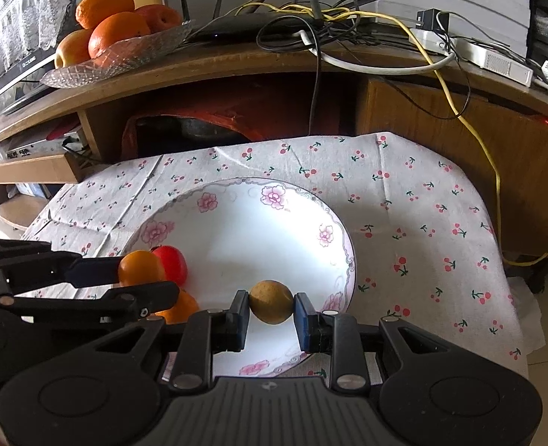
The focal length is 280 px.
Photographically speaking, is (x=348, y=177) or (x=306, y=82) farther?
(x=306, y=82)

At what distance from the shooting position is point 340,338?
0.258ft

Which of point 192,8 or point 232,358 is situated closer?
point 232,358

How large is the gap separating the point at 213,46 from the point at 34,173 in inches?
15.82

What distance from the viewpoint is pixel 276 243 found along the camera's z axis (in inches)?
9.26

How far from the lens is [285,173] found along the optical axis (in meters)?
0.31

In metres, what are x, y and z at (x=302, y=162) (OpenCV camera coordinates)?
(0.032, -0.068, 0.309)

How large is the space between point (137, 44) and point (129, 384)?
338 millimetres

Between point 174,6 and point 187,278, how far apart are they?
540 millimetres

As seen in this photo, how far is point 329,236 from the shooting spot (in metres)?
0.21

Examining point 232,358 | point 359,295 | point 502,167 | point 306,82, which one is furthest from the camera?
point 306,82

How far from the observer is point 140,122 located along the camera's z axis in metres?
0.39

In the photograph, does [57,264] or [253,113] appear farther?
[253,113]

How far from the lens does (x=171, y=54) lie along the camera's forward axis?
0.33m

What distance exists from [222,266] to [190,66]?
0.731 ft

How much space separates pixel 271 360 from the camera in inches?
6.05

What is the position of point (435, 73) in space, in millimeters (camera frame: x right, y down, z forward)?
(178, -166, 238)

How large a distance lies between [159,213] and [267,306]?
15.4 centimetres

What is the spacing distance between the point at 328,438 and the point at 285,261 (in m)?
0.18

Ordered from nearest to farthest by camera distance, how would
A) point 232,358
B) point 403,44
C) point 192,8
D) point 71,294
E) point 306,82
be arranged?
point 232,358, point 71,294, point 403,44, point 306,82, point 192,8

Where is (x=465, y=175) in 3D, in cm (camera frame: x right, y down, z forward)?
(22.1, -5.7, 26.4)

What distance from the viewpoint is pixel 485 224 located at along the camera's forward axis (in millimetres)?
221

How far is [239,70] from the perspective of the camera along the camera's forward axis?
0.28 meters
